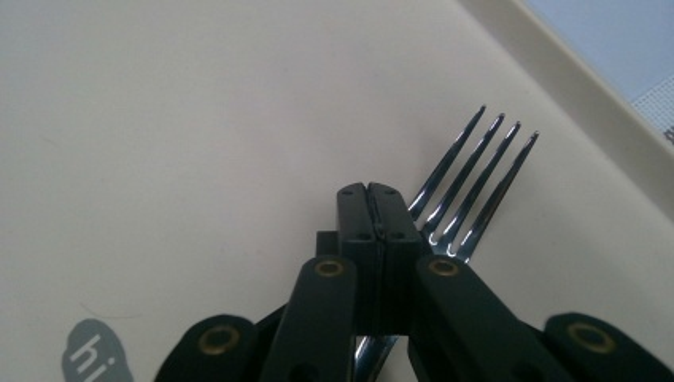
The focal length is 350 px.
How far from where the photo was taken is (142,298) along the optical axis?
0.370ft

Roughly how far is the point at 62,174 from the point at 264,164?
0.07m

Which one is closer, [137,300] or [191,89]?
[137,300]

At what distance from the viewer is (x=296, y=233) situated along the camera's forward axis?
4.58 inches

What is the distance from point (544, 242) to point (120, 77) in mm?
168

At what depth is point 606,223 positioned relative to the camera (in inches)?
4.41

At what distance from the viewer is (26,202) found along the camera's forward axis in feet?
0.41

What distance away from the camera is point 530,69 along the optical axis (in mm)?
125

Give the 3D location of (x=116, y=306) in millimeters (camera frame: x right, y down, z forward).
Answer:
(-72, 38, 112)

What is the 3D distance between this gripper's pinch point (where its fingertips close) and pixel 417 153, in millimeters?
30

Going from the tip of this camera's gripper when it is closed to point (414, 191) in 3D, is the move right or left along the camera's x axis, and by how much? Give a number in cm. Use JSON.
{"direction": "right", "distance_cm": 1.8}

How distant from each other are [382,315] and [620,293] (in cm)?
8.3

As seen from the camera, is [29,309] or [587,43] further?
[587,43]

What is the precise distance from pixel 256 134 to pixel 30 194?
0.277ft

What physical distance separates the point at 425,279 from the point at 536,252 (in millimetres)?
66

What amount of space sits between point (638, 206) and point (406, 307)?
9.4cm

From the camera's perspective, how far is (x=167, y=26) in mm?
144

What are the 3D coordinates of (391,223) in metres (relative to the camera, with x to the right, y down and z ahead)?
(0.013, 0.007, 0.079)

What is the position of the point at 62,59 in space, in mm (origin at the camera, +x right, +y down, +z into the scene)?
(-113, -54, 141)

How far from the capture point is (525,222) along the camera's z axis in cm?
11.4

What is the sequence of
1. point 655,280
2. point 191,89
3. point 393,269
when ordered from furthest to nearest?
point 191,89
point 655,280
point 393,269

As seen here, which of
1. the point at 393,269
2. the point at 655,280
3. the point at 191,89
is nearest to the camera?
the point at 393,269

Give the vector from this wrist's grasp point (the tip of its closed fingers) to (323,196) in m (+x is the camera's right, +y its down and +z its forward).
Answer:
(-0.013, -0.005, 0.007)

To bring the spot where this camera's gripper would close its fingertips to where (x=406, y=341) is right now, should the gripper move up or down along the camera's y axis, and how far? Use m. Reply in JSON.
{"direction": "down", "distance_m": 0.032}

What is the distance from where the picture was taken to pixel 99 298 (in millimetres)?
113

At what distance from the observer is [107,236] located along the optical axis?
0.12 metres
